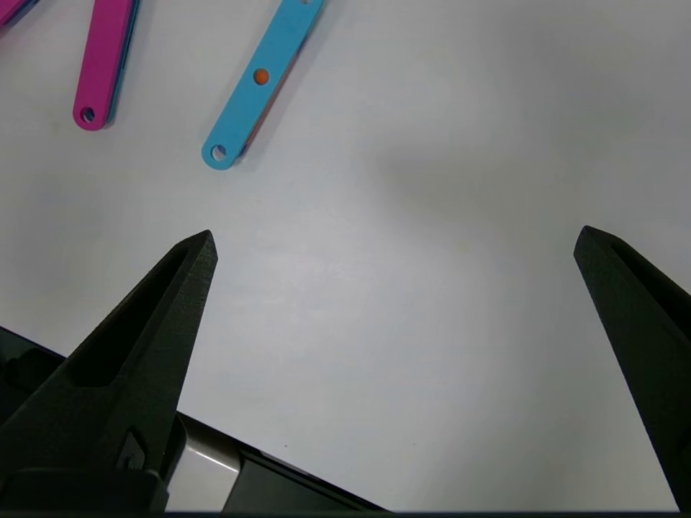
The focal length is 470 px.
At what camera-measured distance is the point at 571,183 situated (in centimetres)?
27.1

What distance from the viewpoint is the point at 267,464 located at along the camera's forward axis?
39.7 cm

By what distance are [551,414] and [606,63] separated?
0.213 m

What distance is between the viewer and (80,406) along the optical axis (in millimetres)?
73

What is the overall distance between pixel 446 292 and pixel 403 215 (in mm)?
55

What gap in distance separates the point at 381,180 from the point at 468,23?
0.329 feet

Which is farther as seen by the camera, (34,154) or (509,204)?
(34,154)

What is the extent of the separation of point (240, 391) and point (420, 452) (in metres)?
0.127

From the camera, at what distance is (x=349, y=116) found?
28.0 centimetres

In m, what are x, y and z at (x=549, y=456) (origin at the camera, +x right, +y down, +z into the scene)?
(0.133, 0.129, 0.298)

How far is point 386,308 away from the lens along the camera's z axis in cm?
29.5

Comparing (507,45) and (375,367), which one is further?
(375,367)

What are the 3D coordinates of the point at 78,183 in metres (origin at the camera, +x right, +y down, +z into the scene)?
(-0.171, -0.049, 0.306)

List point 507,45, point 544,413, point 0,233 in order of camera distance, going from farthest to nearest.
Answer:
point 0,233
point 544,413
point 507,45

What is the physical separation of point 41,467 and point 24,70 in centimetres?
31.8

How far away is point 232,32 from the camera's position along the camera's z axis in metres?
0.280

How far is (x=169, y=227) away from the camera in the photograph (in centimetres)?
30.3

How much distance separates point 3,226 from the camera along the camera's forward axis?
317 millimetres

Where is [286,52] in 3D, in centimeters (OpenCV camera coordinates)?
(-3.3, -11.7, 26.6)

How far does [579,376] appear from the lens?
28.8cm

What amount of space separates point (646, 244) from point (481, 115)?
124mm

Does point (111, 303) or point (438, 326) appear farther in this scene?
point (111, 303)

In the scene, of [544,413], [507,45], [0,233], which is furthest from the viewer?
[0,233]
